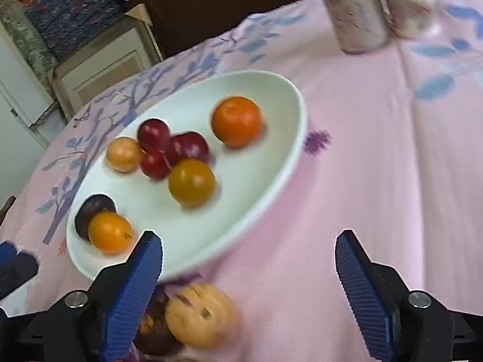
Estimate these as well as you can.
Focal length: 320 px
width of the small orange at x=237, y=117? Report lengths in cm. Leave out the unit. 4.4
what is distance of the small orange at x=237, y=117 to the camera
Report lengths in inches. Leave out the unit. 10.7
